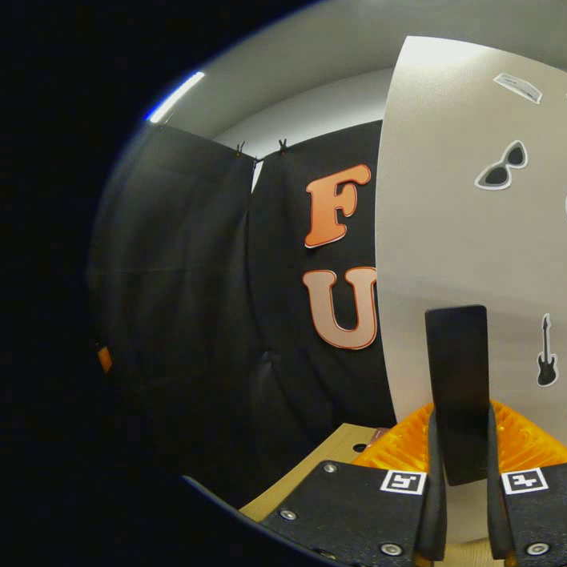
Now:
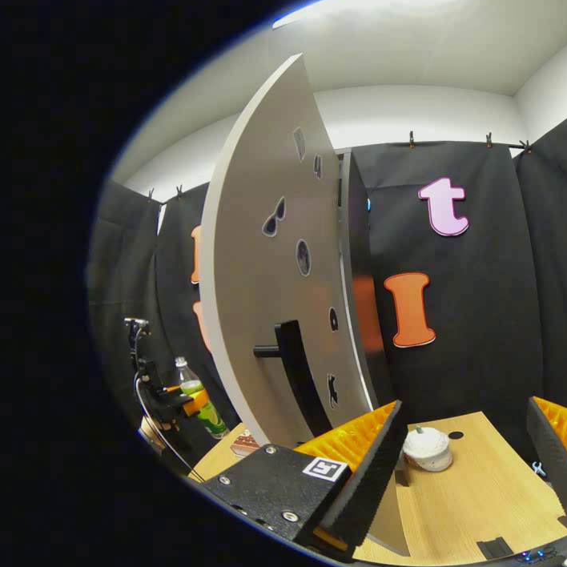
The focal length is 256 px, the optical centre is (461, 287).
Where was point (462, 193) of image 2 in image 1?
out of view
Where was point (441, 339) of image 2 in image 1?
out of view
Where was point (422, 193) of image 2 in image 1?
out of view
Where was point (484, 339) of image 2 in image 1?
out of view
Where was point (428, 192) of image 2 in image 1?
out of view
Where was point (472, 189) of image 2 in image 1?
out of view
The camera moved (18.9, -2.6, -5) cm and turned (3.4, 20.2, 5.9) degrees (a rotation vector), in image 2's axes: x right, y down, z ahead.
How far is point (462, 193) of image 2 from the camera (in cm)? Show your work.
In image 1: out of view, so can't triangulate
Estimated depth ≈ 69.7 cm
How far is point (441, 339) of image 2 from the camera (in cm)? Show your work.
In image 1: out of view, so can't triangulate
Estimated depth ≈ 66.6 cm
